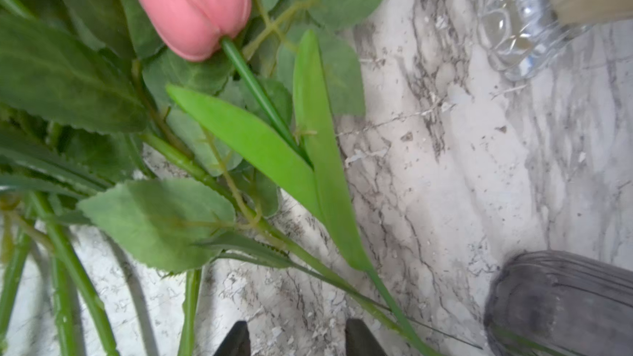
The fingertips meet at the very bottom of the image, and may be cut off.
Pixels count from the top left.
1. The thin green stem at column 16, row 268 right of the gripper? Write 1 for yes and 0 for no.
0
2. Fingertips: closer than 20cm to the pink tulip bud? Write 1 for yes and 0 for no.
1
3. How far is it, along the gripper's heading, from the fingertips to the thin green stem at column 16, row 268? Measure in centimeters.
1.4cm
